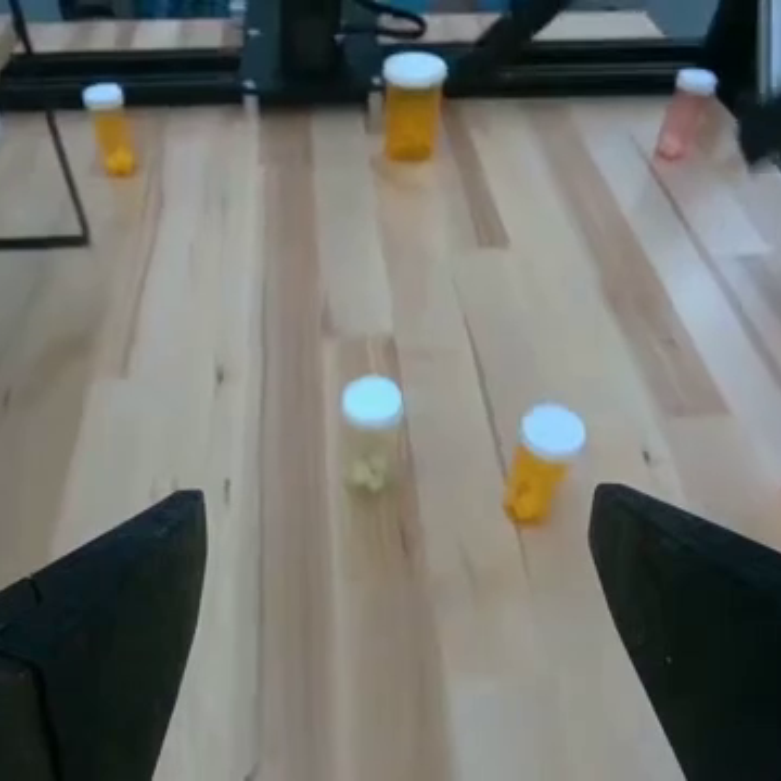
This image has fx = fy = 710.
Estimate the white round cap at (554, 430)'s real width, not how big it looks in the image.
0.026 m wide.
